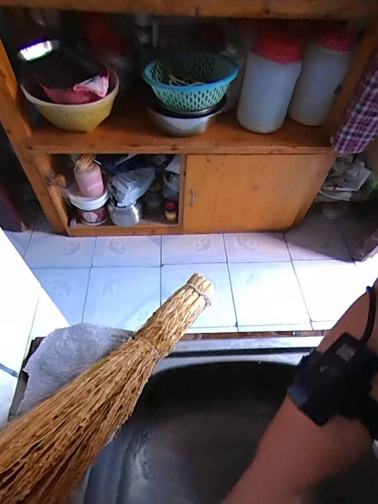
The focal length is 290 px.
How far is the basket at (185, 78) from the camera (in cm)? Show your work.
Edge pixels: (142, 72), (236, 76)
Real size ≈ 29.7 cm
Size in pixels = √((236 - 142)² + (76 - 72)²) = 94 px
Distance = focal length · real size / size in pixels = 290 · 29.7 / 94 = 91.6 cm
